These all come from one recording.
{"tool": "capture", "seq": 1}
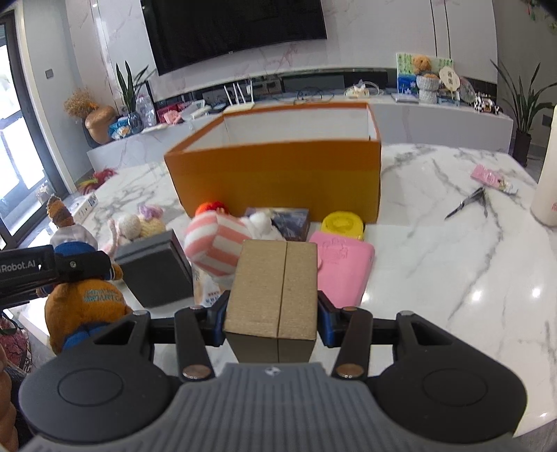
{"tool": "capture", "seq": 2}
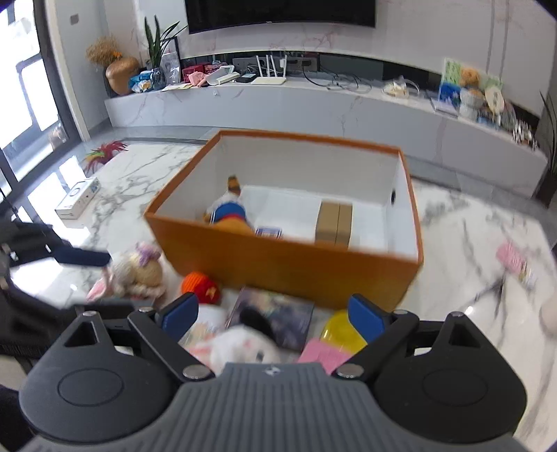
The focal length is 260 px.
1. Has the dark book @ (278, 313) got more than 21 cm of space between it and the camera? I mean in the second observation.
Yep
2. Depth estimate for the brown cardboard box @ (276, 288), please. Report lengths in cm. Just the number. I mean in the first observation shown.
11.2
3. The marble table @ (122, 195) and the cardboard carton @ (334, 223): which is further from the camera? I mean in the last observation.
marble table
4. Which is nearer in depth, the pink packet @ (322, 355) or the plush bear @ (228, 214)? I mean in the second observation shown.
pink packet
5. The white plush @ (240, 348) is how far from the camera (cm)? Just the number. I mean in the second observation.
19.9
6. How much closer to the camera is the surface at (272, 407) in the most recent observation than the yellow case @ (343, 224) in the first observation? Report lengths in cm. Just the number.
25.3
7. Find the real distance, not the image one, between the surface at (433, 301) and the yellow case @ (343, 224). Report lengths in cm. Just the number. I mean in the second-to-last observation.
13.6
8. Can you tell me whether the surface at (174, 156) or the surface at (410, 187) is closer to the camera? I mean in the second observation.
surface at (410, 187)
